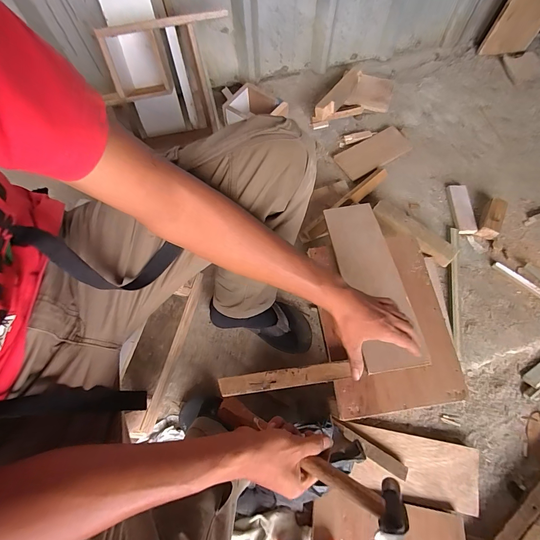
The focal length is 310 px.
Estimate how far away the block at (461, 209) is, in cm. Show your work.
Endpoints: (455, 184), (468, 234)
Real span ≈ 14.9 cm
Span in pixels = sqrt((468 - 455)^2 + (234 - 184)^2) = 52 px
Depth = focal length * real span / span in pixels = 310 * 14.9 / 52 = 88.8 cm
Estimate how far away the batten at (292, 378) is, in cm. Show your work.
Endpoints: (218, 388), (350, 369)
Real span ≈ 22.8 cm
Span in pixels = sqrt((350 - 218)^2 + (388 - 369)^2) = 133 px
Depth = focal length * real span / span in pixels = 310 * 22.8 / 133 = 53.1 cm
